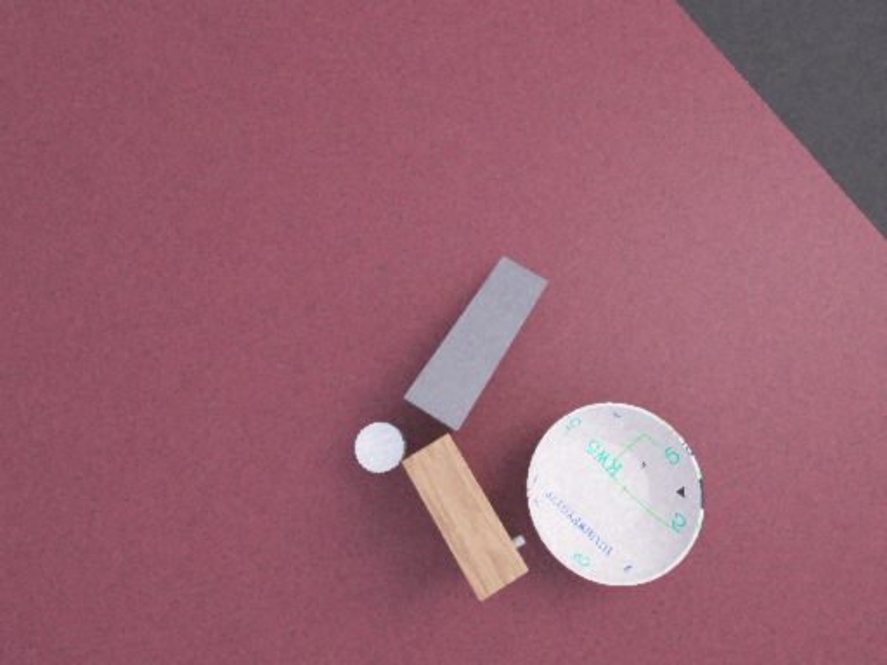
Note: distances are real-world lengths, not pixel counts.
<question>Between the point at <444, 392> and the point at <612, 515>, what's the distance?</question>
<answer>Around 16.2 cm.</answer>
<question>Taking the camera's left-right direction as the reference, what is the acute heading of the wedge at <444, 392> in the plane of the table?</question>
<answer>Around 58 degrees.</answer>
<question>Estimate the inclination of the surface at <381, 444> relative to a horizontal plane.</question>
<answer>Around 0 degrees.</answer>
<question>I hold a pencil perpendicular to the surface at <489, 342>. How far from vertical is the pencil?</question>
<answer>Around 22 degrees.</answer>
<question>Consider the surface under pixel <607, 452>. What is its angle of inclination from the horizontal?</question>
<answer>Around 0 degrees.</answer>
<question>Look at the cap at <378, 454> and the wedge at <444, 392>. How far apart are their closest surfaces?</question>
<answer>Around 2.2 cm.</answer>
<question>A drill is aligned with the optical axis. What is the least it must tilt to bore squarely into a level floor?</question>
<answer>Around 12 degrees.</answer>
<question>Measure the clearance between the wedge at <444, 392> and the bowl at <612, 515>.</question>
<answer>Around 5.5 cm.</answer>
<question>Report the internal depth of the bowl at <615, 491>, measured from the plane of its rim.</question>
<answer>Around 3.2 cm.</answer>
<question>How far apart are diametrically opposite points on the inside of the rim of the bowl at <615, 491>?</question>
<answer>Around 12.1 cm.</answer>
